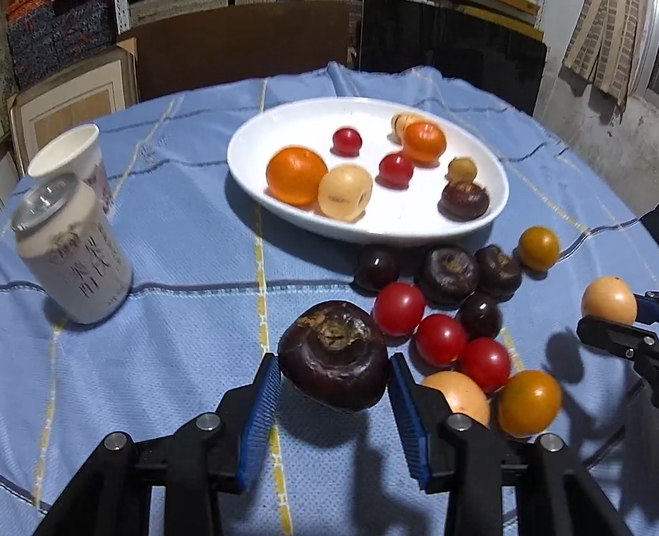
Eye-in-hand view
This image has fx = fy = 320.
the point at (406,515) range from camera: 0.117 m
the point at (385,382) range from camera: 0.116 m
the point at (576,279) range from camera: 0.224 m
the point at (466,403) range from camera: 0.129 m
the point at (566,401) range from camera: 0.154 m
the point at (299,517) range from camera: 0.115 m
